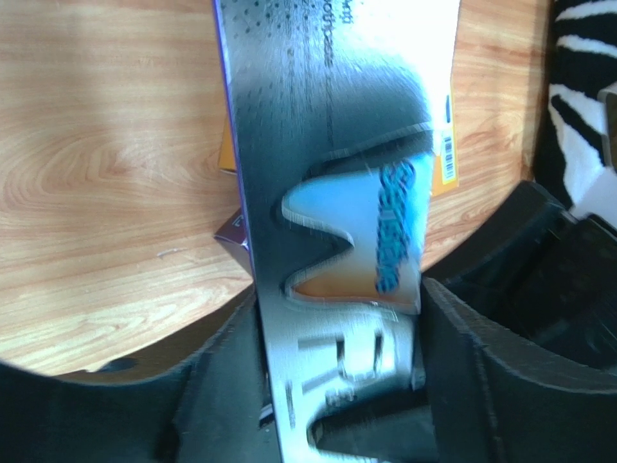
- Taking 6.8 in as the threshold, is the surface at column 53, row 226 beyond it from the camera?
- Yes
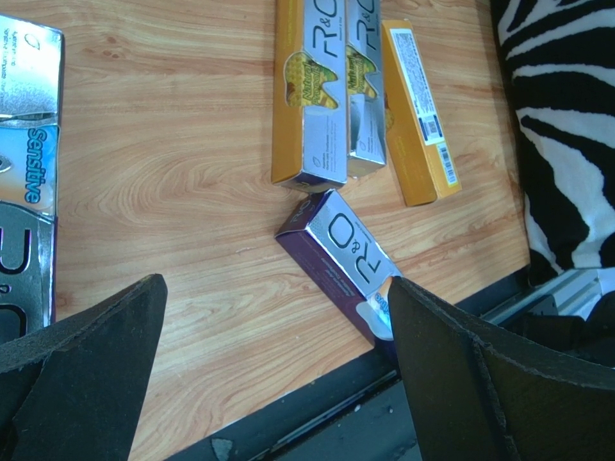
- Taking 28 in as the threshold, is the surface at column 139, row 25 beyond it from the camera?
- No
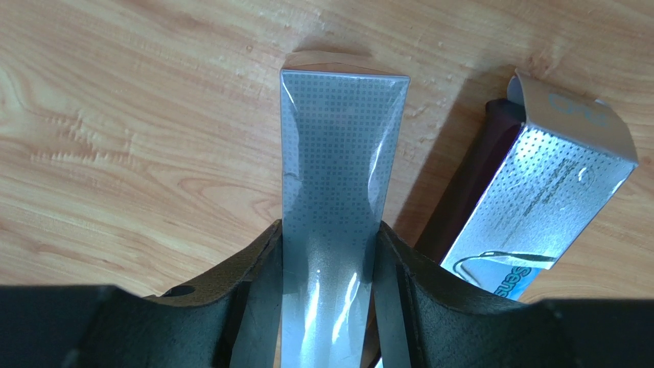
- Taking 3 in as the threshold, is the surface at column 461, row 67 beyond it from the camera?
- Yes
